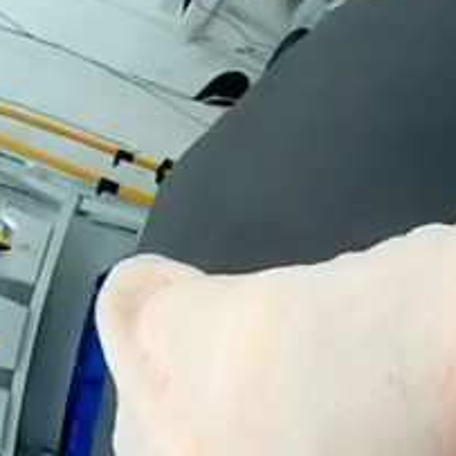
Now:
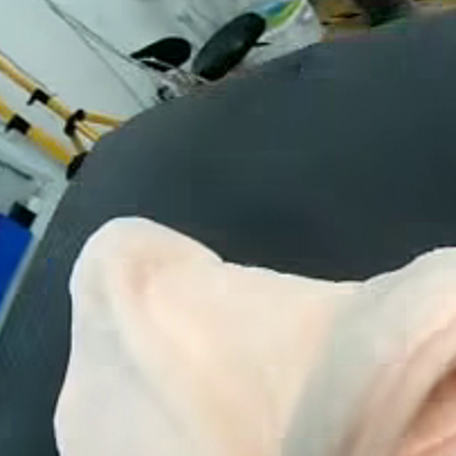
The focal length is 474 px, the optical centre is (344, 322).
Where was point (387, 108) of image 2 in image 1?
[330, 89]
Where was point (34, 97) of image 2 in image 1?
[118, 158]
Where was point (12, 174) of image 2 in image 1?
[118, 231]
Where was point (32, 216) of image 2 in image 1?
hidden
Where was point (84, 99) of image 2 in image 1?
[169, 149]
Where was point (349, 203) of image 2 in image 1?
[300, 191]
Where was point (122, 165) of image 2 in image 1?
[173, 205]
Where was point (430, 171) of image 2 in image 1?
[355, 138]
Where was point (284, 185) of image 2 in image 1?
[262, 190]
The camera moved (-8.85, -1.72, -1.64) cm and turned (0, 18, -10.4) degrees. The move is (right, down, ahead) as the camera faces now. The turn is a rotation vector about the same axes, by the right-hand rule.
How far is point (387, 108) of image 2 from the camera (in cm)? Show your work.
In image 1: (330, 89)
Lens distortion: too large to triangulate
Estimated depth: about 26.4 cm
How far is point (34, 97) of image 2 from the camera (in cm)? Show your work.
In image 1: (118, 158)
Lens distortion: too large to triangulate
Estimated depth: about 138.5 cm
